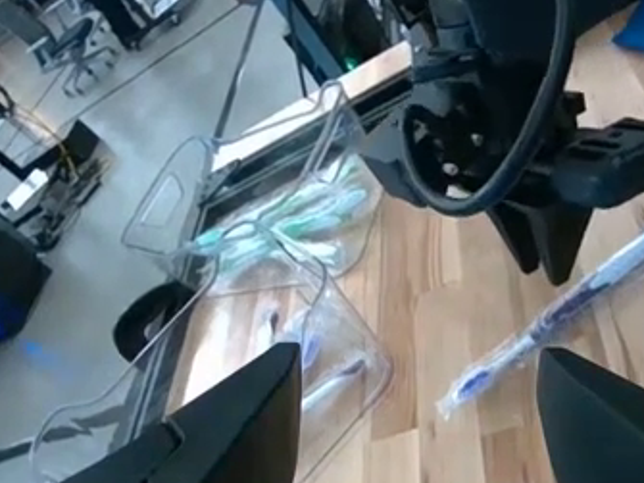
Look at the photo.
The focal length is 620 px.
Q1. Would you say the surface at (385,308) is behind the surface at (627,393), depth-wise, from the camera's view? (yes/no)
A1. Yes

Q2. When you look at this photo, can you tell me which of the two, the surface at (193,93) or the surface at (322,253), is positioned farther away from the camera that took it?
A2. The surface at (193,93)

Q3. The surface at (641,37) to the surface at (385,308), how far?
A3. 33 cm

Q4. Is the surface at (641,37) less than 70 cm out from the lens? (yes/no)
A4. Yes

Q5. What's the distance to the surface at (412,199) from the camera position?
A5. 31 cm

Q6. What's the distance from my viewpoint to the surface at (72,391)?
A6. 263 cm

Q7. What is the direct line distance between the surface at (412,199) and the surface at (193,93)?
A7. 411 cm

